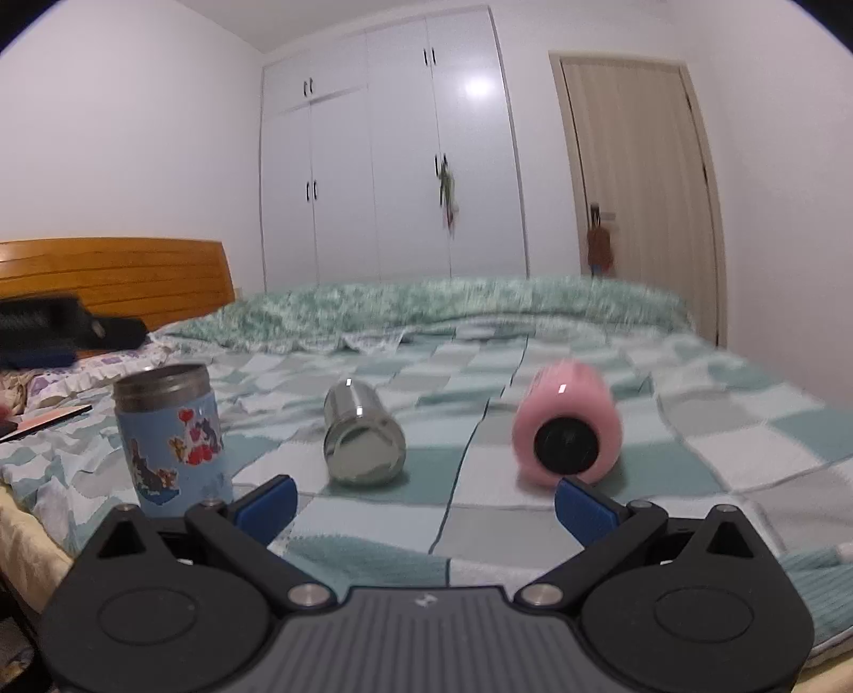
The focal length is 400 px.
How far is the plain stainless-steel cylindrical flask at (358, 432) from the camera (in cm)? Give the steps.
Physical size ≈ 5.9 cm
Edges: (325, 432), (402, 432)
Apparent size = 402 - 325 = 77 px
Distance from the camera = focal length × physical size / apparent size = 400 × 5.9 / 77 = 30.6 cm
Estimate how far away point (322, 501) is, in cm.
27.6
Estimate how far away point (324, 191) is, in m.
2.249
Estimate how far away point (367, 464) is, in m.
0.295
